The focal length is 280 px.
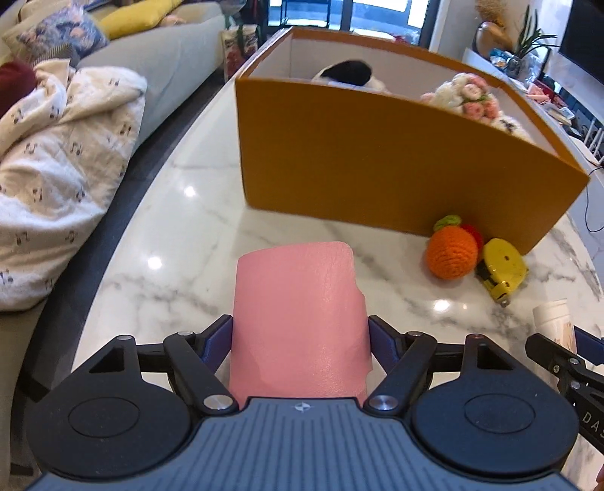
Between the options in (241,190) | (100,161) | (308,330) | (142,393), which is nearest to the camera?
(142,393)

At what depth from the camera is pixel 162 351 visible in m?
0.086

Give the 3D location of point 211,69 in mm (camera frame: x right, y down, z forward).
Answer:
(-385, -804, 1006)

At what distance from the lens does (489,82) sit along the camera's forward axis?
244 millimetres

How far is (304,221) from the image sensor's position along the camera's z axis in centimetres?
21.9

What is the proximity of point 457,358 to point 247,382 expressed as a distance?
85 millimetres

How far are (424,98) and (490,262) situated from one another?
0.493 feet

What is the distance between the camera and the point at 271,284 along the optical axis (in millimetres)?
131

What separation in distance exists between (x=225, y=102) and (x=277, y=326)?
338mm

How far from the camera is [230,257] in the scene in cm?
19.7

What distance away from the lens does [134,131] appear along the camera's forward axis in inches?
21.37

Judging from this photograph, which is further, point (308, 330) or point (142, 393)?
point (308, 330)

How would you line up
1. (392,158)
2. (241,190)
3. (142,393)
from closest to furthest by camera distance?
1. (142,393)
2. (392,158)
3. (241,190)

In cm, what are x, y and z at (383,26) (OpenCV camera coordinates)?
(77.0, -210.1, 190.4)

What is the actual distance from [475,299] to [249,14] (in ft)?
5.981

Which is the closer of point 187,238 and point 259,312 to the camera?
point 259,312

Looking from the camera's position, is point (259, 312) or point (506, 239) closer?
point (259, 312)

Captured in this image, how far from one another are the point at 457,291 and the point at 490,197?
76mm

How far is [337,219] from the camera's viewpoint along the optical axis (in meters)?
0.222

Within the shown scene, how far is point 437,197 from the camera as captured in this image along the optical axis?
188mm

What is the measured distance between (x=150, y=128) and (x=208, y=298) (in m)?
0.778

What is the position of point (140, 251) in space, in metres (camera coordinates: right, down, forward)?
(-0.126, -0.001, 0.198)

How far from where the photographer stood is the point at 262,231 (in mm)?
212
